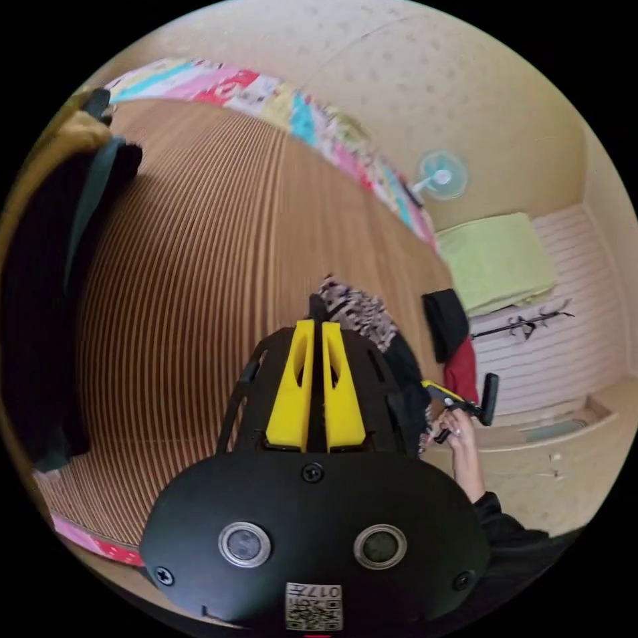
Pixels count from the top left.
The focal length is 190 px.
* **the point at <426, 316> z-depth:** 0.470 meters.
* **farther item, the point at <436, 353> vs the point at <182, 225>:** The point at <436, 353>.
* **closer: the point at <204, 211> or the point at <391, 294>:** The point at <204, 211>.
* **depth at the point at <196, 223>:** 0.153 meters.
* **the point at <196, 233> distance to camera:** 0.152 meters.
* **line length the point at <436, 353> to the point at <196, 223>:** 0.555 meters.
* **range the point at <391, 294> to the point at <204, 211>:** 0.346 meters.
